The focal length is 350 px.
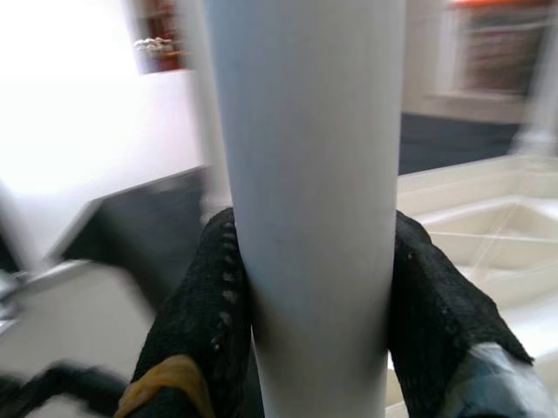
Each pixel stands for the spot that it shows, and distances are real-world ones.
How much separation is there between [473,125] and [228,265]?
3.016ft

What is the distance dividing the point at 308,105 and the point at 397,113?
1.7 cm

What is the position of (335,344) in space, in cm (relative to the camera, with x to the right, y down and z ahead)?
(1.1, 2.7, 6.9)

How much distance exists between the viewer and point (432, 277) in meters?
0.065

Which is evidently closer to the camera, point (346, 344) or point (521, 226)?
point (346, 344)

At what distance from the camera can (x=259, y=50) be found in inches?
2.08

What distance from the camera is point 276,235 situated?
0.061m

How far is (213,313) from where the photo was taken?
6.0 cm

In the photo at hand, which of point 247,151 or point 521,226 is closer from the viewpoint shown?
point 247,151

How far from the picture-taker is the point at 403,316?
0.230ft

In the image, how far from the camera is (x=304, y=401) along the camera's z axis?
7.7cm

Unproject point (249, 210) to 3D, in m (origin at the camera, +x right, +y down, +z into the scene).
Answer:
(-0.005, 0.001, 0.062)

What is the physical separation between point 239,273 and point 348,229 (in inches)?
0.92

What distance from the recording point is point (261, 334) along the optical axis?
2.93 inches

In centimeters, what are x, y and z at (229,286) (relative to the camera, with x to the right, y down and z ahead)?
(-0.9, 1.5, 6.5)

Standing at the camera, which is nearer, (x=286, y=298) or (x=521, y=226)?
(x=286, y=298)

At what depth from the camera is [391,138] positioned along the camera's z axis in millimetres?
60

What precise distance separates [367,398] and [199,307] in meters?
0.046

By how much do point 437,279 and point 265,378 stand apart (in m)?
0.045

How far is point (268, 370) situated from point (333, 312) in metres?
0.024

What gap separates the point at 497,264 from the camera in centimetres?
31.5
